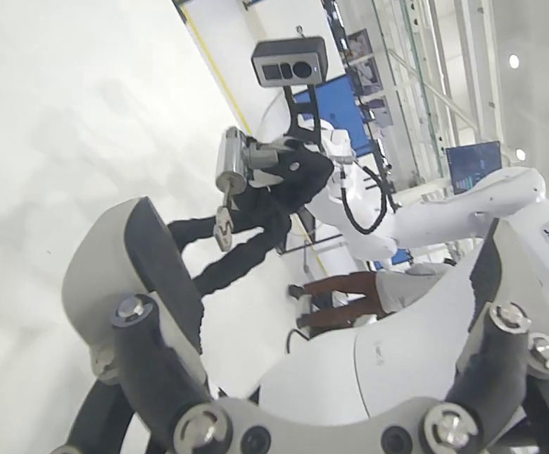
the key seen at [224, 228] camera distance: 10.6 inches
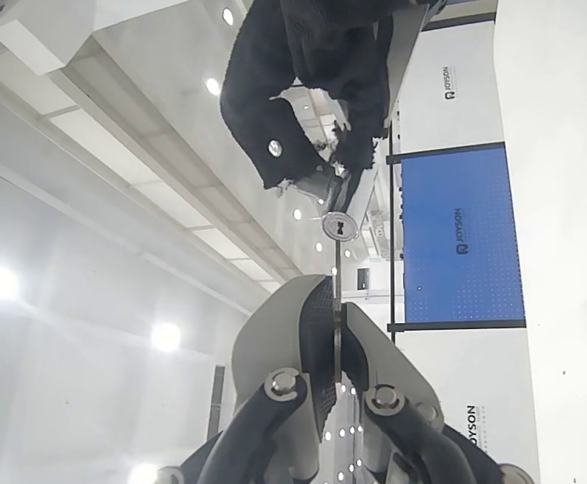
the surface at [133, 10] camera distance: 179.4 inches
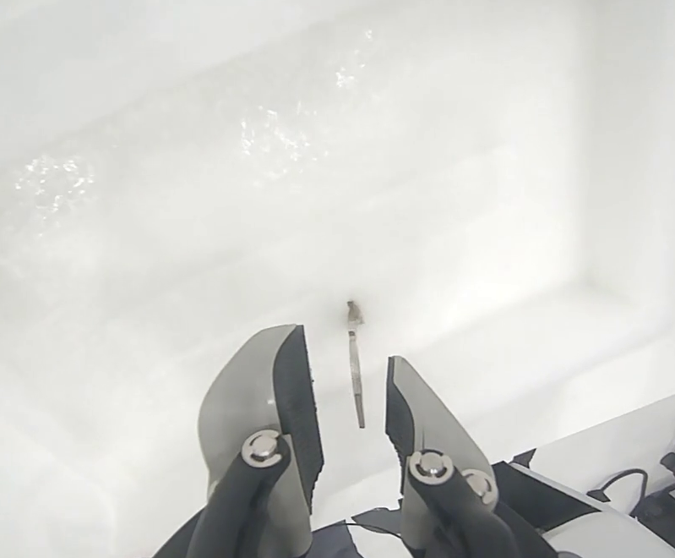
the surface at [193, 391] camera distance: 6.2 inches
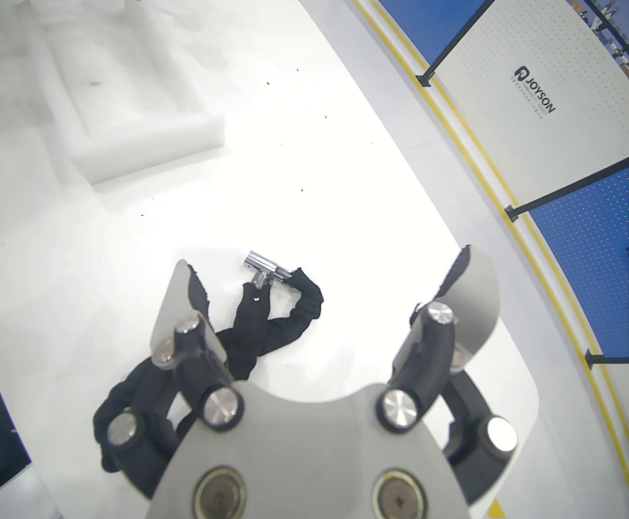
the lock seen at [247, 320] camera distance: 9.2 inches
